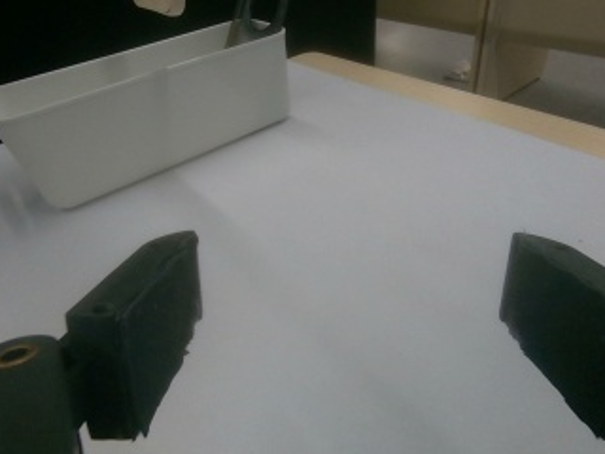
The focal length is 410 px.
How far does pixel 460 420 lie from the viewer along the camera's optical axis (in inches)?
7.80

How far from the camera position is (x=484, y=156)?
37.0cm

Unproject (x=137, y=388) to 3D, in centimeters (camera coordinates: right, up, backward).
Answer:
(-2.7, -2.7, -6.8)

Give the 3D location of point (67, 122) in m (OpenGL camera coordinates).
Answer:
(-0.190, 0.085, -0.337)

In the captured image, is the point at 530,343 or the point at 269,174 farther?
the point at 269,174

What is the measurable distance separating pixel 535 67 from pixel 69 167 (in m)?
2.288

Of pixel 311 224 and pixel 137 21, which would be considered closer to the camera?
pixel 311 224

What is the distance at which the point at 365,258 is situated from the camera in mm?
290

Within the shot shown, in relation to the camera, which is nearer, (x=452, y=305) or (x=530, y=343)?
(x=530, y=343)

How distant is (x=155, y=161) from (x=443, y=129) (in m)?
0.287

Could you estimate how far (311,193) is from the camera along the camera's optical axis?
0.355 m

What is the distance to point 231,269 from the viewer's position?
11.68 inches

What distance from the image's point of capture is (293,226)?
0.326 metres

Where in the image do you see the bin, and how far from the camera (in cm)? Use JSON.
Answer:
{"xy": [142, 108], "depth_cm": 36.7}

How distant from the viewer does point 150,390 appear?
0.239ft

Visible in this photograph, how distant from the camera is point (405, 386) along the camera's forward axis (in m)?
0.215

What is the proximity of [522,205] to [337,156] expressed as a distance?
0.170 meters

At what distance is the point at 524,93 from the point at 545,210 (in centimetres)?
202.3
